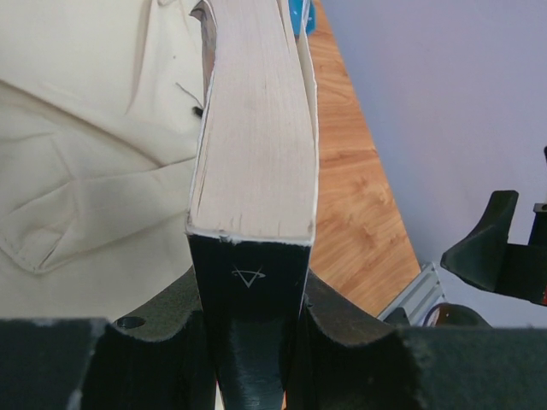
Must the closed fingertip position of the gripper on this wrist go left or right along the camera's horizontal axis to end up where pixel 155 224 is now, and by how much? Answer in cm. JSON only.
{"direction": "left", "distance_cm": 8.0}

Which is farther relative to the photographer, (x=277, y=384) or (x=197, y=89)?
(x=197, y=89)

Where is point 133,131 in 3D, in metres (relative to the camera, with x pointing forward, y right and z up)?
(0.270, -0.104, 0.055)

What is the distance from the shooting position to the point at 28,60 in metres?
0.23

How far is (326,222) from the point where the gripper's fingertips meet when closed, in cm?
40.8

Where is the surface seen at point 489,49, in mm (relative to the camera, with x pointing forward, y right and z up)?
(654, 373, 270)

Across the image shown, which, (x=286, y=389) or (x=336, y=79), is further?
(x=336, y=79)

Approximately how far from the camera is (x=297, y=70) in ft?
0.28

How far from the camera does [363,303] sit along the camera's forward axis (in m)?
0.56

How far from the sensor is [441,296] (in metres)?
0.78

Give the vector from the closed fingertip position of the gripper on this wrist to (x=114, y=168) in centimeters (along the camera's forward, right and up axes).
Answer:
(10.4, -10.2, 4.4)

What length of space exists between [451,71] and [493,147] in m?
0.16

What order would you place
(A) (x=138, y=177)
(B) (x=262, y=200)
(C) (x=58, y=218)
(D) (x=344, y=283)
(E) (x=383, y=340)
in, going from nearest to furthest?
(E) (x=383, y=340)
(B) (x=262, y=200)
(C) (x=58, y=218)
(A) (x=138, y=177)
(D) (x=344, y=283)

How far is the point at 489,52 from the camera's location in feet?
2.15

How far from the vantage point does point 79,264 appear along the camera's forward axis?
228 mm

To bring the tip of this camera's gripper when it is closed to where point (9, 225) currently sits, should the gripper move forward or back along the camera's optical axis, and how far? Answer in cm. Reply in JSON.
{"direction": "forward", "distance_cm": 5.3}

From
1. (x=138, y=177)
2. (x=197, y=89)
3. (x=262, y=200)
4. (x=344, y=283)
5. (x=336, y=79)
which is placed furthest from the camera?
(x=336, y=79)

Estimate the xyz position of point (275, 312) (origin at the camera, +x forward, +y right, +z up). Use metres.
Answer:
(0.080, 0.000, -0.023)

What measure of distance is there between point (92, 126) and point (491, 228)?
1.129 ft

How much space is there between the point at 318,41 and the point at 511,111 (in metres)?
0.36

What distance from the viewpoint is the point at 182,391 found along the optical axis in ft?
0.20

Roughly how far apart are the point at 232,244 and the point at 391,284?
0.63 m

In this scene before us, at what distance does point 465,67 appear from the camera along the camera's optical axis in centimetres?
68.1

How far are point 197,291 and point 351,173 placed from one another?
582 mm

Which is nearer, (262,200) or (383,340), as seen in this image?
(383,340)

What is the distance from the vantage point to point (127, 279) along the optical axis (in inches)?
9.98

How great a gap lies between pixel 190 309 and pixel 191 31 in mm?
341
